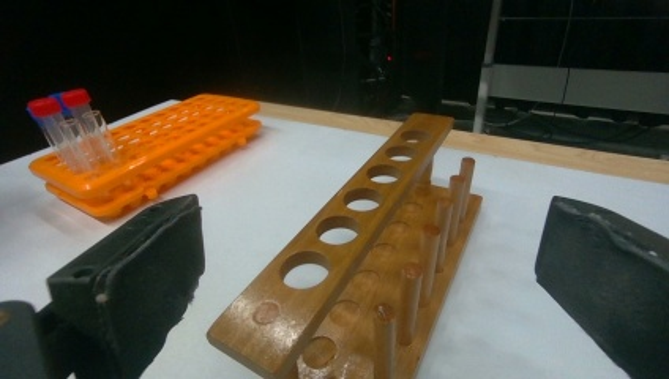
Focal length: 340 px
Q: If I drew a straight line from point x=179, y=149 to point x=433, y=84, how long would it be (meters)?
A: Straight line: 1.534 m.
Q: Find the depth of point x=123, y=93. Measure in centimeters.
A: About 113.1 cm.
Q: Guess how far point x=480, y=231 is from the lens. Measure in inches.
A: That's 11.4 in.
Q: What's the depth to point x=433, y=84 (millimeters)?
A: 1682 mm, roughly.
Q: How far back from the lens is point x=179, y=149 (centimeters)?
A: Somewhere near 38.0 cm.
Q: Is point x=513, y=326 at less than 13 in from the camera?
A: Yes
